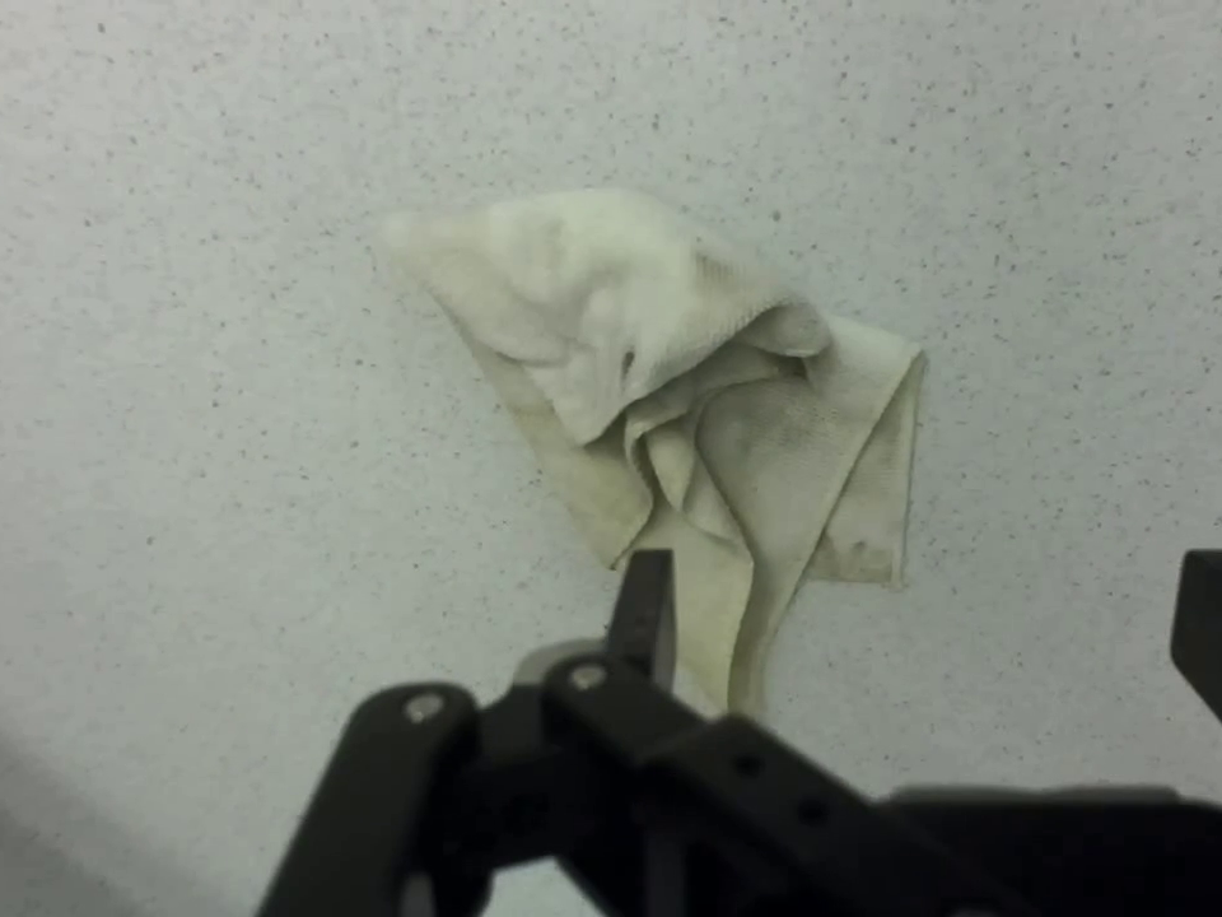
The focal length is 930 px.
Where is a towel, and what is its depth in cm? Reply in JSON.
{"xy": [712, 405], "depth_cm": 33.9}
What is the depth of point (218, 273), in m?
0.340
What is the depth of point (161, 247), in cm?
33.8
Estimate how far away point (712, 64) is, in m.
0.293
